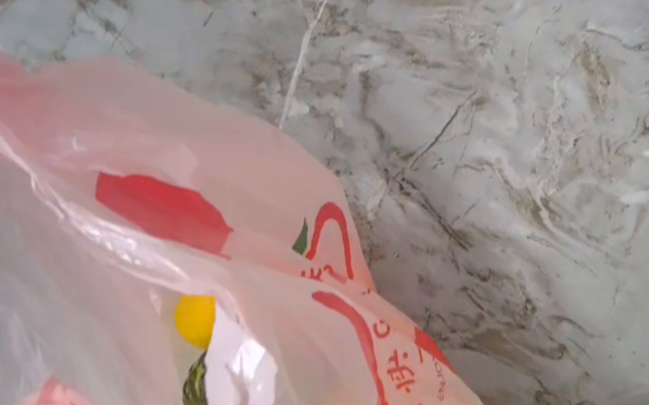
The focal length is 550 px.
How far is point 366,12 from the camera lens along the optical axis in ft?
1.72

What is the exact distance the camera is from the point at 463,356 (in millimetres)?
368

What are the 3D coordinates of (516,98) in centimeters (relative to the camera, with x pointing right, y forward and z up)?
(16.4, 45.3, 8.2)

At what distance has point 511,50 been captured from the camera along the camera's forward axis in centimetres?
47.7

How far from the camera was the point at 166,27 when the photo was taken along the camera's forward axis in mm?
556

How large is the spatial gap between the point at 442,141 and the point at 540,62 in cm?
11.4

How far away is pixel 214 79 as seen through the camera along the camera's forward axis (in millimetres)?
518

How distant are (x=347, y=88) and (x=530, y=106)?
6.18 inches

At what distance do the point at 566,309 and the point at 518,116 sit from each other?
0.16 m

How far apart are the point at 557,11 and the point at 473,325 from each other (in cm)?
28.8

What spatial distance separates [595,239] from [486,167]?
100 mm

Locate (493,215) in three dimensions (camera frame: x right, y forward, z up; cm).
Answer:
(13.2, 41.0, -0.9)

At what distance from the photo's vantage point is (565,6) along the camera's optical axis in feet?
1.60

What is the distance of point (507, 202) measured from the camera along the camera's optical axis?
1.355ft

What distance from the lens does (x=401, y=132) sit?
0.46 meters

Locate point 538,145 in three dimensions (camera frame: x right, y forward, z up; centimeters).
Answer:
(17.4, 43.0, 4.3)

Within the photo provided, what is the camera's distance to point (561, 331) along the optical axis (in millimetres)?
361
